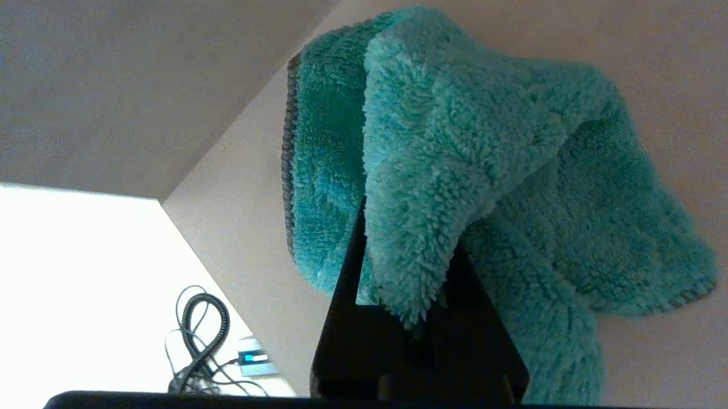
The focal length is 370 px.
Estimate the extra distance from the camera to point (201,76) compared with point (65,128). Use m. Return JSON. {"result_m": 0.025}
Estimate the extra distance from the camera to point (125,102) compared with point (538,223). Use m. Return JSON. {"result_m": 0.021}
Estimate the extra distance from the camera to point (629,33) compared with point (60,17). Use m. Return JSON. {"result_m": 0.026}
What's the distance from my viewpoint to point (632,305)? Use m. Return JSON. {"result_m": 0.131}
